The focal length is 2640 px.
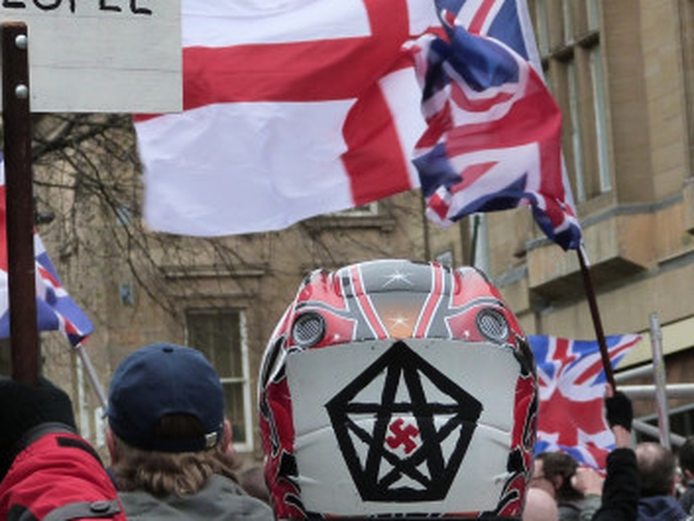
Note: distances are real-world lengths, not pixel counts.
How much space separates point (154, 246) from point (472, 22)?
25480mm

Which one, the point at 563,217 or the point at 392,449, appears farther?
the point at 563,217

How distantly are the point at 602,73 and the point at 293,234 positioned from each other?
636 cm

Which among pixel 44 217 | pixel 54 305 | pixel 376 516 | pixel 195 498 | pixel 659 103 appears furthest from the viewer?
pixel 659 103

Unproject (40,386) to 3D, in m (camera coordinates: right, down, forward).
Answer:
(-0.46, 0.19, 3.94)

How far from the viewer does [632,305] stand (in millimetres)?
29625

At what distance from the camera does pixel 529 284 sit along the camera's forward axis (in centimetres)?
3205

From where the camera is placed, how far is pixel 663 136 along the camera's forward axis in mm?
28765

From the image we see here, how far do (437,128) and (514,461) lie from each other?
8.41 metres

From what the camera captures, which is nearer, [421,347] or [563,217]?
[421,347]

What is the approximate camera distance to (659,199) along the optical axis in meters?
29.0

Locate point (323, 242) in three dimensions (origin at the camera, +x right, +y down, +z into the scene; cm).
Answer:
(-25, -19, 2766)

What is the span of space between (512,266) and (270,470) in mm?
30432

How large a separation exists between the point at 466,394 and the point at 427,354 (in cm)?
6

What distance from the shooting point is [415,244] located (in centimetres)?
3554

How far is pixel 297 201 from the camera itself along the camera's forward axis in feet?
34.3

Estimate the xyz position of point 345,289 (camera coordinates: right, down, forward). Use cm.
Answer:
(0, 3, 309)

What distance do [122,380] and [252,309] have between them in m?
31.3

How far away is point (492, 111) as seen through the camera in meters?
11.5

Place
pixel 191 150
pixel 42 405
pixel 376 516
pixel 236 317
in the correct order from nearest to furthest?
pixel 376 516
pixel 42 405
pixel 191 150
pixel 236 317

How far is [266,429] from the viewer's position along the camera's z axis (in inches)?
123

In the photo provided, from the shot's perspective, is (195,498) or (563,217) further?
(563,217)

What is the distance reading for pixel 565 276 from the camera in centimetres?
3079
